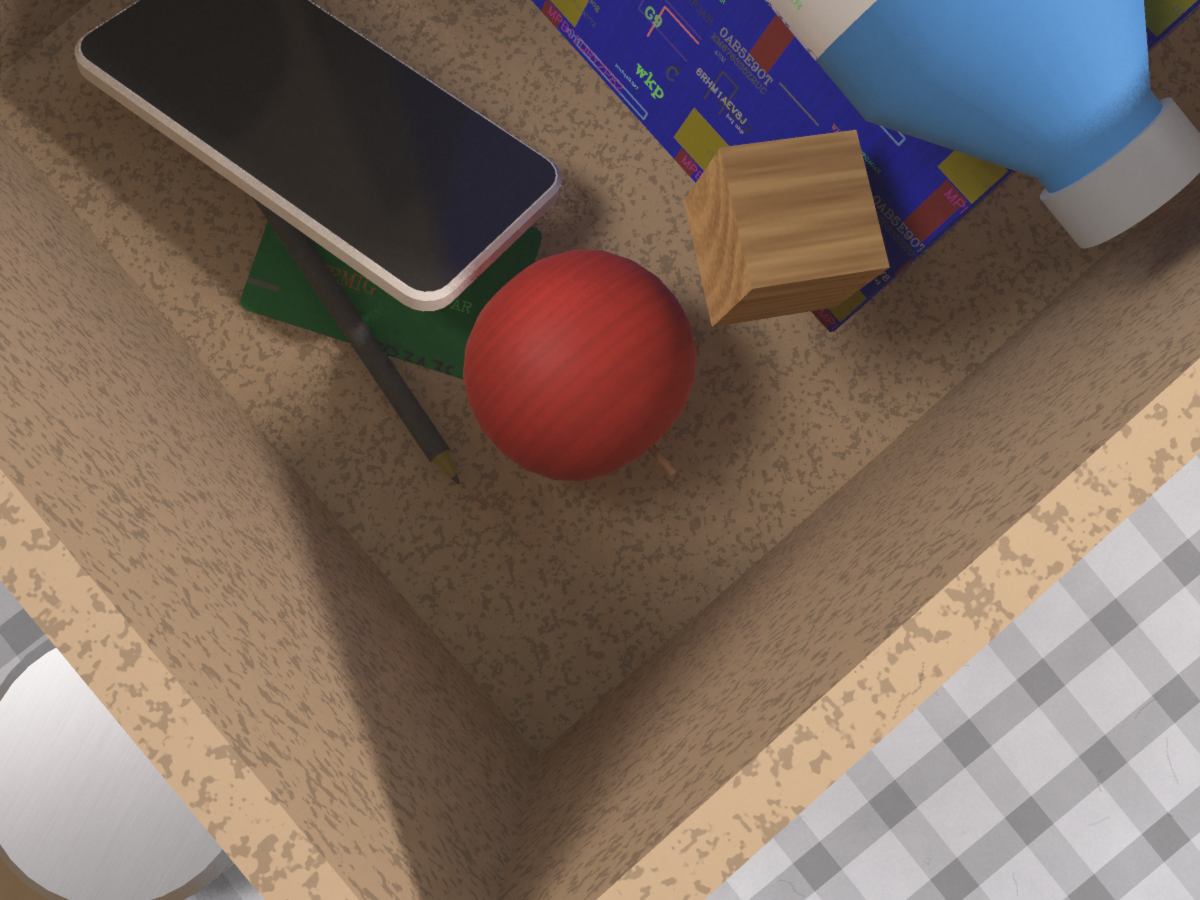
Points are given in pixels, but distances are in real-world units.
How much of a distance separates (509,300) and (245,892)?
0.665ft

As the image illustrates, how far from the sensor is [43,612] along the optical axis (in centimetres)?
16.6

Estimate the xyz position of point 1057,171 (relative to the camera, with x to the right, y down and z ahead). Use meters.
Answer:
(0.090, -0.055, 0.239)

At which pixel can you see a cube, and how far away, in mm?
[784, 227], 294 mm

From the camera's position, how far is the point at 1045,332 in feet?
1.08

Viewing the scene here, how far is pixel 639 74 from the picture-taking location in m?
0.36

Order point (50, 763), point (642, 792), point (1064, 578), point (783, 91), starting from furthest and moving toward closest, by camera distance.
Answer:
point (1064, 578) → point (50, 763) → point (783, 91) → point (642, 792)

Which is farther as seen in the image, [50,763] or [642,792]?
[50,763]

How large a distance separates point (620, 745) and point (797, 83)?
177mm

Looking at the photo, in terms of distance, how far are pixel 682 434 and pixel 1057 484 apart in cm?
22.1

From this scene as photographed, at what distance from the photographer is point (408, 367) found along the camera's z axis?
38.8 cm

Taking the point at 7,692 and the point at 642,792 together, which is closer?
the point at 642,792

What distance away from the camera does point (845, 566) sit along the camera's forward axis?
9.64 inches

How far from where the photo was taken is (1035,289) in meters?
0.39

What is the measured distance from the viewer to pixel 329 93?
0.37 meters

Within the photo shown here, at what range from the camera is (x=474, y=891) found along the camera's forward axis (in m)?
0.21

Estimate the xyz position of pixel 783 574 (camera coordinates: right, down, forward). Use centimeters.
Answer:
(4.7, 3.2, 30.7)

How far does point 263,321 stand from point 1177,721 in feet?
1.04

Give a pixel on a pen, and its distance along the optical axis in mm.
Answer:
[363, 342], 381 mm
